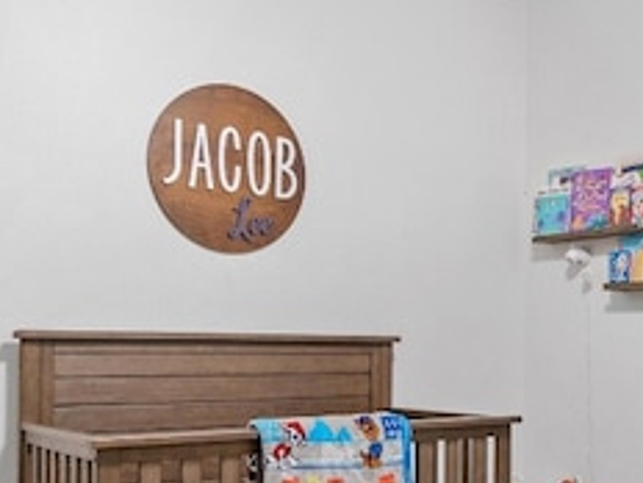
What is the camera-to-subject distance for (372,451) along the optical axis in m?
2.70

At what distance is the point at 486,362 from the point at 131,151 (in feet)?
5.46

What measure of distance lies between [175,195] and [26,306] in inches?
23.6

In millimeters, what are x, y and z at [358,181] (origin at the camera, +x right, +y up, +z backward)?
(156, 222, -3737)

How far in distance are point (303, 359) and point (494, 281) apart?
1.05m

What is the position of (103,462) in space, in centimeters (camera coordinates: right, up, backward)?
(-52, -54, -237)

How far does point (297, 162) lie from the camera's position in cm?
359

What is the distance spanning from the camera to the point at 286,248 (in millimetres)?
3542

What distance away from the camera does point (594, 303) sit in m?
3.74

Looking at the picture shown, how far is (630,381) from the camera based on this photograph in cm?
352

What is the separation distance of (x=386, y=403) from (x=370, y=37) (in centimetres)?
142

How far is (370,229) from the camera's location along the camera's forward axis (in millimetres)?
3742

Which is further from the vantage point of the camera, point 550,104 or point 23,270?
point 550,104

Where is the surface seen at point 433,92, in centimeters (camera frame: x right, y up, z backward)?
(47, 60, -396)

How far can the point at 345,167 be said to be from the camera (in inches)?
146

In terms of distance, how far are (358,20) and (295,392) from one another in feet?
4.80

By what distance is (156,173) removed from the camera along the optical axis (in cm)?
331

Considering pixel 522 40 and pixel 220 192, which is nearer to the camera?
pixel 220 192

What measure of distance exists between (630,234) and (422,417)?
1123 millimetres

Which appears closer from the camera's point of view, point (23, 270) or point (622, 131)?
point (23, 270)

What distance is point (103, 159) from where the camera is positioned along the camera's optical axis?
324 centimetres
